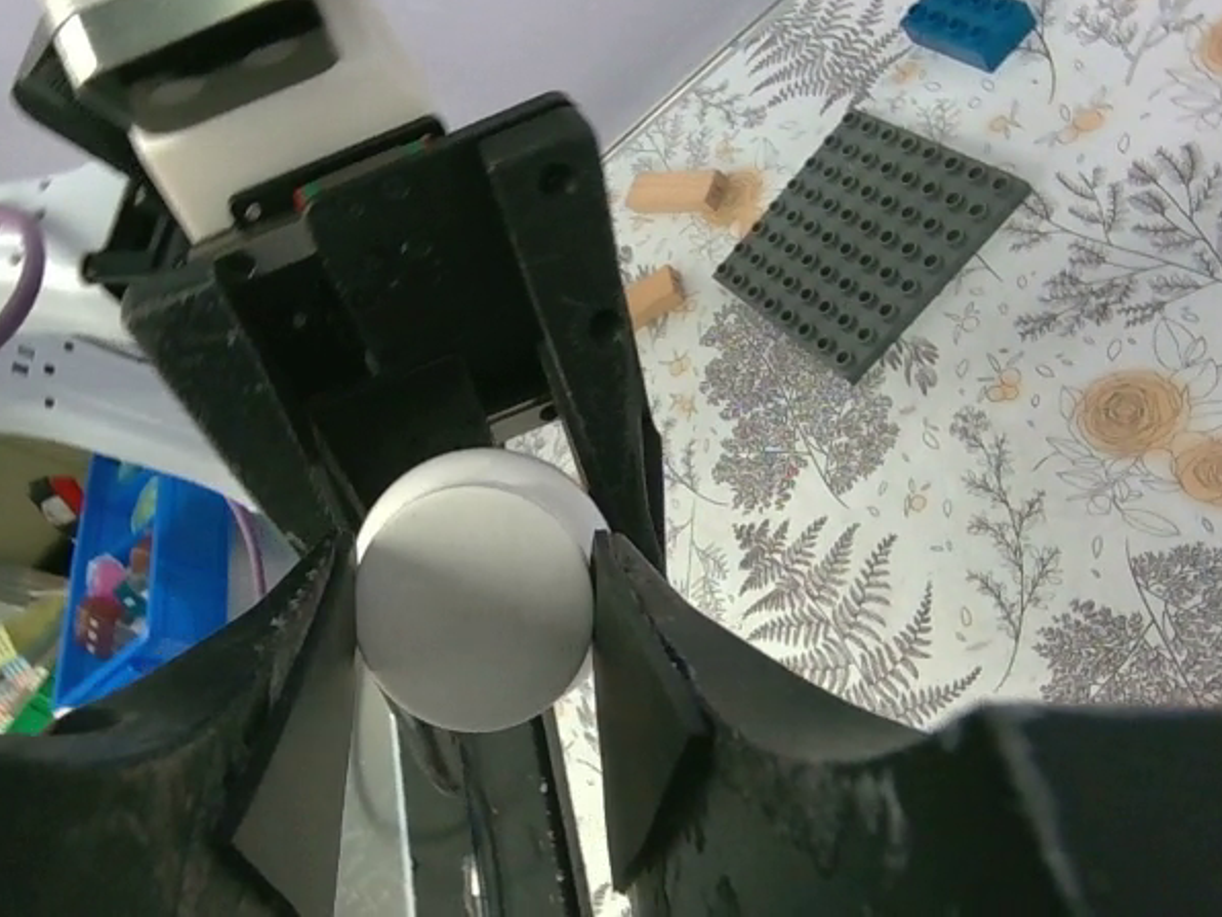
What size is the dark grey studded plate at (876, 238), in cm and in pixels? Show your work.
Real size ≈ 12.8 cm
Edge pixels: (787, 334), (945, 145)
Size in pixels = √((945 − 787)² + (334 − 145)²) = 246 px
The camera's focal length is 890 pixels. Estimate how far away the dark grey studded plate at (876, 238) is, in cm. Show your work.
Depth = focal length × real size ÷ size in pixels = 890 × 12.8 ÷ 246 = 46.3 cm
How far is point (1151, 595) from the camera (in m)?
0.35
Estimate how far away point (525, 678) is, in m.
0.14
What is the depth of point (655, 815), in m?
0.08
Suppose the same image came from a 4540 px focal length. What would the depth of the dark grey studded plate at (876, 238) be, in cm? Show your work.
Depth = focal length × real size ÷ size in pixels = 4540 × 12.8 ÷ 246 = 236.2 cm
